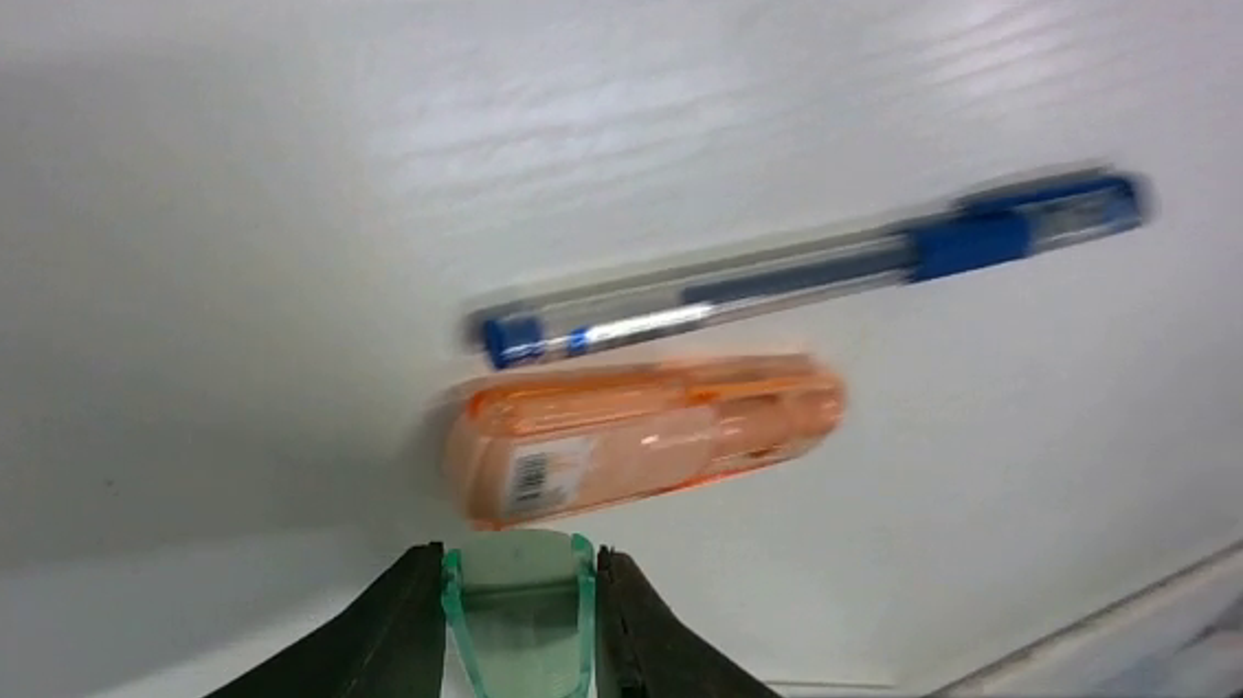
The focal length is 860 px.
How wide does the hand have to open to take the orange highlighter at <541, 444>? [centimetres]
2.5 cm.
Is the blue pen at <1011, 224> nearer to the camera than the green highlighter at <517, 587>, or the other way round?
The green highlighter.
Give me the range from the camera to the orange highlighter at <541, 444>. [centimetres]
14.4 cm.
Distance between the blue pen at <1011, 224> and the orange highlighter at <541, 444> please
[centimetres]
10.2 cm.
